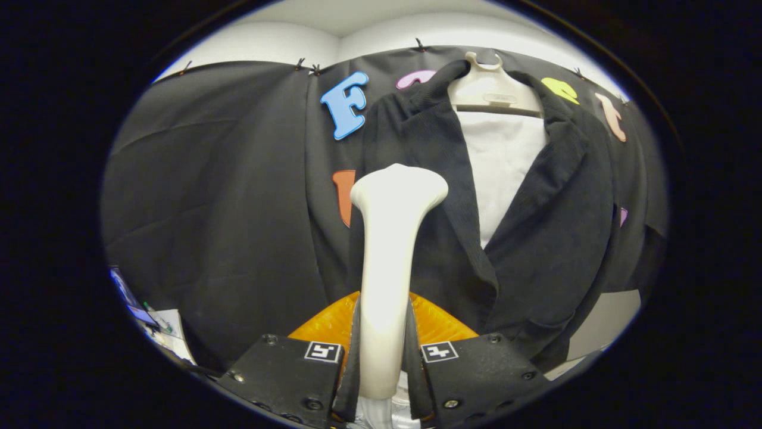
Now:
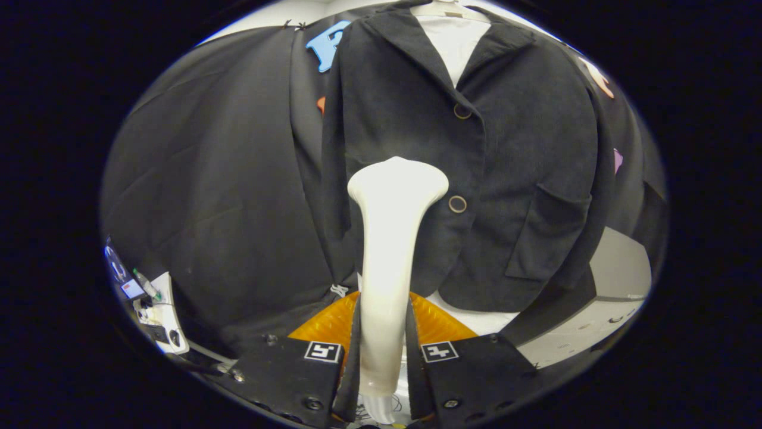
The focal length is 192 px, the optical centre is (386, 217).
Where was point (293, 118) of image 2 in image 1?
[308, 189]
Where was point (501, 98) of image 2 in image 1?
[526, 259]
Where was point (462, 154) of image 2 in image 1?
[478, 306]
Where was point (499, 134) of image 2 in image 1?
[514, 292]
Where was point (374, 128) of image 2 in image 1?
hidden
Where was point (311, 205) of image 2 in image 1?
[323, 277]
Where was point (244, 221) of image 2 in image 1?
[258, 287]
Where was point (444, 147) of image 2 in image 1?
[465, 300]
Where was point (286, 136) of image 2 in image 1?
[301, 208]
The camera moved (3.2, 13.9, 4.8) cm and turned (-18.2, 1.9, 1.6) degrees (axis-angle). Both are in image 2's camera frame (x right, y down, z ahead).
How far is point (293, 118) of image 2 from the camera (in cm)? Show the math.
In image 1: (308, 189)
Lens distortion: too large to triangulate
Depth by eye ≈ 71.8 cm
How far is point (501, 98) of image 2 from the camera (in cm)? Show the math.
In image 1: (526, 259)
Lens distortion: too large to triangulate
Depth by eye ≈ 13.5 cm
